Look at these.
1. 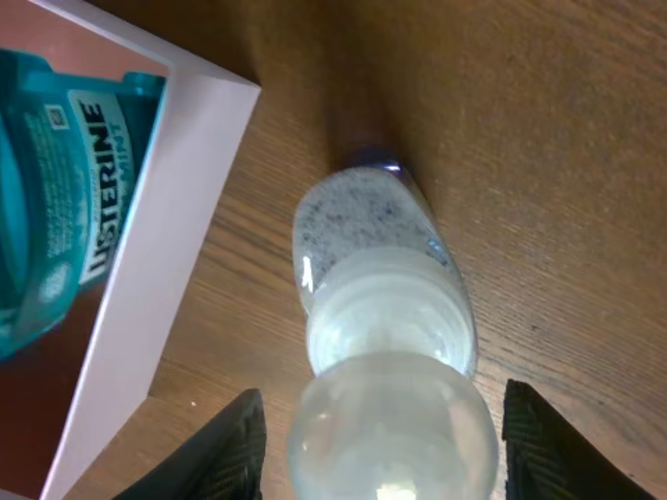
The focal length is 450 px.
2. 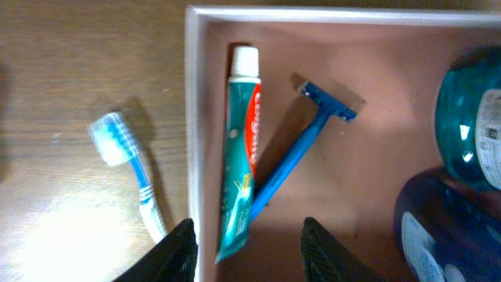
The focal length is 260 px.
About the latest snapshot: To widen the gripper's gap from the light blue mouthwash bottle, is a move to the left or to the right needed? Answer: left
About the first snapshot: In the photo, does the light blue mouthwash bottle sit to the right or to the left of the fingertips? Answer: left
